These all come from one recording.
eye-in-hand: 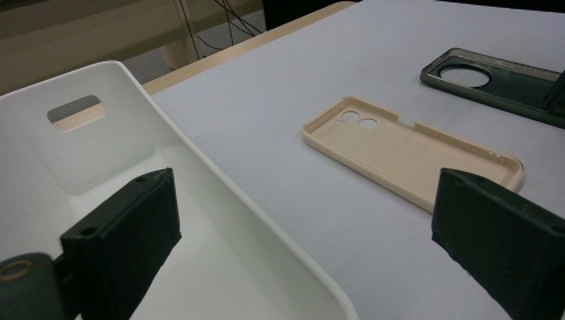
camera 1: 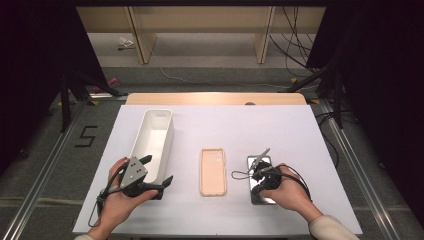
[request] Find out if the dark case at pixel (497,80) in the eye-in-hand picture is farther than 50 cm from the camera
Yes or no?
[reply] no
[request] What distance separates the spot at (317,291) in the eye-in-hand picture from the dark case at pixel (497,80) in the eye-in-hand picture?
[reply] 33.4 cm
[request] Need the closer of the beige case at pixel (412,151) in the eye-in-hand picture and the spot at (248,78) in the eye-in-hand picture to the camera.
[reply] the beige case at pixel (412,151) in the eye-in-hand picture
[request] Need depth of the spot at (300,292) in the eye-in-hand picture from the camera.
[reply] 11.6 cm
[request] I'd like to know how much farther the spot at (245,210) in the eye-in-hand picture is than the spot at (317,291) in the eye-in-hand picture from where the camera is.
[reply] 2.2 cm
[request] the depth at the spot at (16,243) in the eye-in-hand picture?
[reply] 21.2 cm
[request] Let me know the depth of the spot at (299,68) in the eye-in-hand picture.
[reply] 39.6 cm
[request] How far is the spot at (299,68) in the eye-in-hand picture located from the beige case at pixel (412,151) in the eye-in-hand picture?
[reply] 20.9 cm
